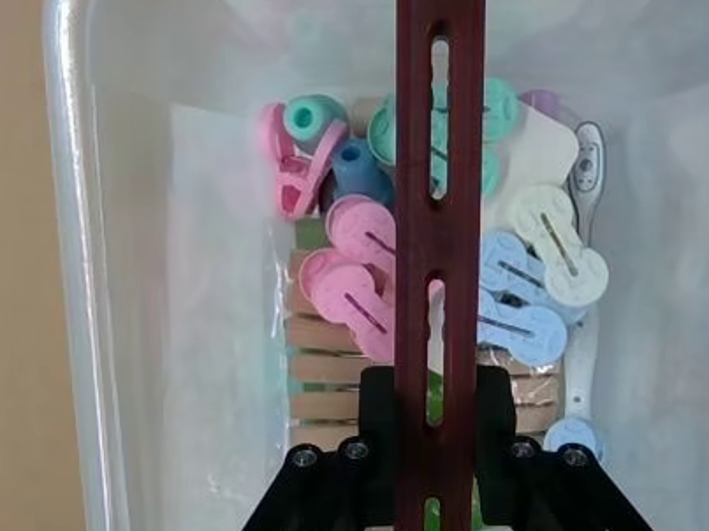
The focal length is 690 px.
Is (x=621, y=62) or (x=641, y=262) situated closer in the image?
(x=621, y=62)

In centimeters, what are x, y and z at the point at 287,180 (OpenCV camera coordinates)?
(-3.0, -3.8, 31.9)

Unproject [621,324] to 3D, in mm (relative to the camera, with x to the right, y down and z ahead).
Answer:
(128, 28, 323)

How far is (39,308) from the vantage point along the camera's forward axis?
406mm

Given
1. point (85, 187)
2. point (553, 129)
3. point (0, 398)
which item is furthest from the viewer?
point (0, 398)

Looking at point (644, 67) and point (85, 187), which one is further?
point (644, 67)

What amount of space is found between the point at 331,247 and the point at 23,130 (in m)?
0.203

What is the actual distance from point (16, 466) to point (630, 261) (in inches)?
14.58

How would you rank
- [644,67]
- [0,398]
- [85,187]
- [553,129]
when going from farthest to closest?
1. [0,398]
2. [553,129]
3. [644,67]
4. [85,187]

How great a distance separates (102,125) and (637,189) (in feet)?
0.746

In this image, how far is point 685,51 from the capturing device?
0.227 m

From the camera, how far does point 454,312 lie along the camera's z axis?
0.159m

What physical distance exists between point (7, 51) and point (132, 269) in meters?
0.243

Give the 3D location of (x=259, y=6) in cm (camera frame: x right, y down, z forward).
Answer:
(-3.1, -8.4, 23.1)

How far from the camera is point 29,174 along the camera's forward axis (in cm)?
39.8

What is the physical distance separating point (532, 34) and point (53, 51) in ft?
0.545

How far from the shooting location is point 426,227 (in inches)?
6.26

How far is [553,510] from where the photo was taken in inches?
5.42

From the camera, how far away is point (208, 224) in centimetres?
29.3

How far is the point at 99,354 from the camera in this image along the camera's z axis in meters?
0.202

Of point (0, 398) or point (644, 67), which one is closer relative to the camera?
point (644, 67)

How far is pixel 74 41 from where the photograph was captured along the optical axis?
19.4 centimetres

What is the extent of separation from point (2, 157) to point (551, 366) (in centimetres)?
31.9
